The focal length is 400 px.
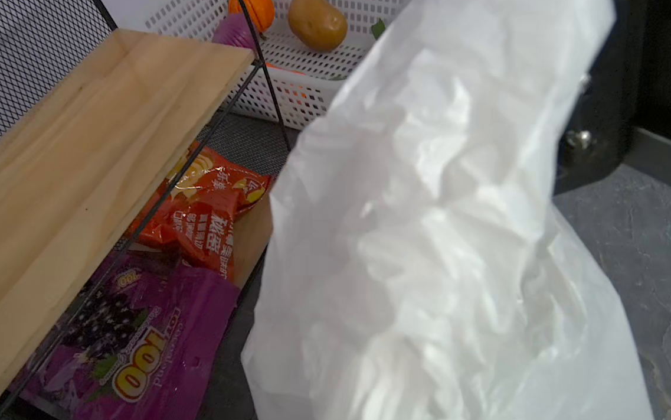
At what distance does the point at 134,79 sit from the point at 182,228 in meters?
0.12

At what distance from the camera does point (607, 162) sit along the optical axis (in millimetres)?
122

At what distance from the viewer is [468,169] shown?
0.219ft

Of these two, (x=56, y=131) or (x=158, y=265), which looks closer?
(x=56, y=131)

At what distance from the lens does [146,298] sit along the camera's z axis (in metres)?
0.33

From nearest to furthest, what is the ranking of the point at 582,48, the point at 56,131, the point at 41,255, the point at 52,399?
1. the point at 582,48
2. the point at 41,255
3. the point at 52,399
4. the point at 56,131

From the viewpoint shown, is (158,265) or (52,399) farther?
(158,265)

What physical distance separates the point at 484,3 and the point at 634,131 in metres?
0.07

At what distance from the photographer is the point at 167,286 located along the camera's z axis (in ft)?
1.09

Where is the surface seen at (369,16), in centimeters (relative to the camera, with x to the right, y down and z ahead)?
(4.8, -25.4, 59.2)

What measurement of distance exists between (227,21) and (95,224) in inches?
15.91

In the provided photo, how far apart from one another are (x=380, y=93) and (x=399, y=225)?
2.5cm

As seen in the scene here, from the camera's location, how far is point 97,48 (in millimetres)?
371

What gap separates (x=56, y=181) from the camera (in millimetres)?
277

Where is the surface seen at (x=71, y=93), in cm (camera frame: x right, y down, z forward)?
(-21.6, -8.7, 33.5)

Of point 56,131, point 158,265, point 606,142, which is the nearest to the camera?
point 606,142

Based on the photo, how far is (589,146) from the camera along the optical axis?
0.11m

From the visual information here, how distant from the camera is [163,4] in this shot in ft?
1.86

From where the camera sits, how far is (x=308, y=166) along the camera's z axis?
87mm

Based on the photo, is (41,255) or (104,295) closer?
(41,255)

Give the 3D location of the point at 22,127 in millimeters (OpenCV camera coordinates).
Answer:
(-245, -58, 317)

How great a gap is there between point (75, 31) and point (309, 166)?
37.6cm

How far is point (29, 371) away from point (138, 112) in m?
0.18
